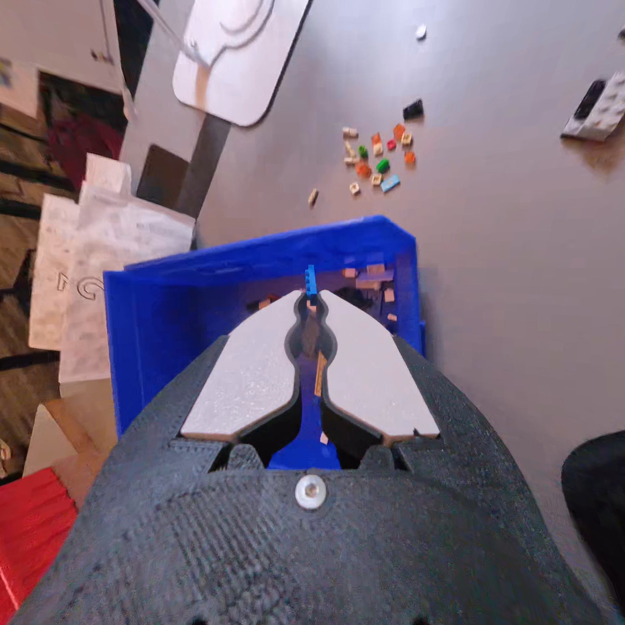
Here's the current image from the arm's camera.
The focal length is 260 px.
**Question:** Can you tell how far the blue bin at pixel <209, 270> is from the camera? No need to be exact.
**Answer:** roughly 0.26 m

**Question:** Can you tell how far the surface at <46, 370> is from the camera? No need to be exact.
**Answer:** roughly 2.17 m

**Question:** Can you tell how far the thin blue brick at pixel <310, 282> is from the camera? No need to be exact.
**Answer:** roughly 0.14 m

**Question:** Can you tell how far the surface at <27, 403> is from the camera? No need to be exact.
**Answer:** roughly 2.34 m

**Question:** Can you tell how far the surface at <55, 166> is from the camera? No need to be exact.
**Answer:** roughly 1.82 m

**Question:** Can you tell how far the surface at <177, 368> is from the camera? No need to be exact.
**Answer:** roughly 0.33 m

